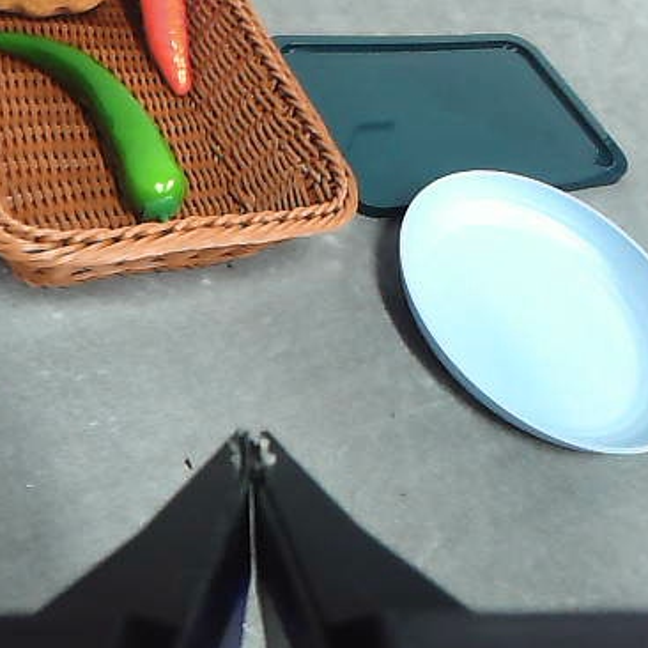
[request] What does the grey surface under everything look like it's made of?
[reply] It looks like concrete or a similar stone-like material.
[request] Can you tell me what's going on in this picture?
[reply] A dark gripper points over a grey surface holding a wicker basket with a green pepper and a red pepper-like item in it, a dark green tray and a pale blue plate.
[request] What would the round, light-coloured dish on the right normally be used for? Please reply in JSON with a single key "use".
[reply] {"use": "holding or serving food"}
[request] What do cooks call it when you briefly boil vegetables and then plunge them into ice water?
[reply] Blanching
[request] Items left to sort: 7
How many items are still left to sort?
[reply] 7 items
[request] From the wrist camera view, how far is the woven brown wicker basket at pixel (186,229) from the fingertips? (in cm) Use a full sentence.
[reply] Measured from the fingertips, the woven brown wicker basket at pixel (186,229) is 23.2 cm away.
